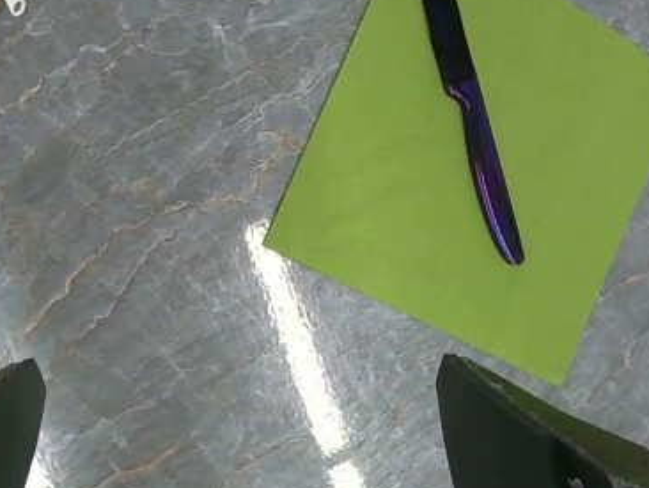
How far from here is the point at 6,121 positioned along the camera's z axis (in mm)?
305

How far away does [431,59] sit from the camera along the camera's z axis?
38.4 cm

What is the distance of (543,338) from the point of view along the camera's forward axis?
0.420m

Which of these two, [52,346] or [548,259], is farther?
[548,259]

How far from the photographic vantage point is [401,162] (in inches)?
14.94

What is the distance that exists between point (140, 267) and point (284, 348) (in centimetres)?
8.6

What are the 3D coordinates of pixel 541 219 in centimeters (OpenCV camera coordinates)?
(12.3, -1.3, 41.5)

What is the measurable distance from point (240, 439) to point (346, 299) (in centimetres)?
9.2

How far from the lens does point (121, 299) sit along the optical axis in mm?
327

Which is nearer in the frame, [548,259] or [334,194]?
[334,194]

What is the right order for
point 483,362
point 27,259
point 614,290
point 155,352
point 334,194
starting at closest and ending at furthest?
point 27,259
point 155,352
point 334,194
point 483,362
point 614,290

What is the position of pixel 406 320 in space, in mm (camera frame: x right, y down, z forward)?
(44, 42, 386)

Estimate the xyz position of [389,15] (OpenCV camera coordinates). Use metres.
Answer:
(0.033, -0.118, 0.374)

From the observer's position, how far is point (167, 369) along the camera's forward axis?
0.337 m

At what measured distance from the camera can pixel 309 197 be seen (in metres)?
0.361

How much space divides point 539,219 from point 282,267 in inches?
6.16

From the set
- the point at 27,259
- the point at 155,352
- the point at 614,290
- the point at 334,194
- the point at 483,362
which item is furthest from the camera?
the point at 614,290

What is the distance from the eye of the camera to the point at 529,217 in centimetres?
41.1

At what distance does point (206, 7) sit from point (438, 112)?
13.4 cm

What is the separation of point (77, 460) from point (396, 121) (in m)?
0.237

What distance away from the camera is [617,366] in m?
0.442

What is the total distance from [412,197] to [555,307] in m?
0.115

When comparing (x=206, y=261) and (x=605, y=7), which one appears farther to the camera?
(x=605, y=7)
